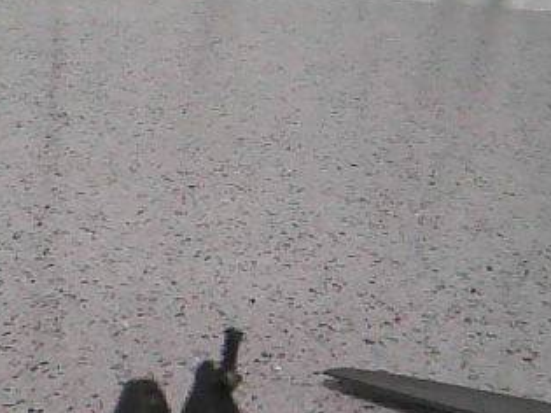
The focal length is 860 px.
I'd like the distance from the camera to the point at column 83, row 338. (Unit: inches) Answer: Maybe 9.4 in.
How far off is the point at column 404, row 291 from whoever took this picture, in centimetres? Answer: 28.3 cm, roughly.
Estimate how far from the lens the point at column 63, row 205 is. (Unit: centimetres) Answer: 30.1 cm from the camera.
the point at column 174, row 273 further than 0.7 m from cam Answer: no
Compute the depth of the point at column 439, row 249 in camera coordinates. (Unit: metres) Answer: About 0.310 m from the camera.
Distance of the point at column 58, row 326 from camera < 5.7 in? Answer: no
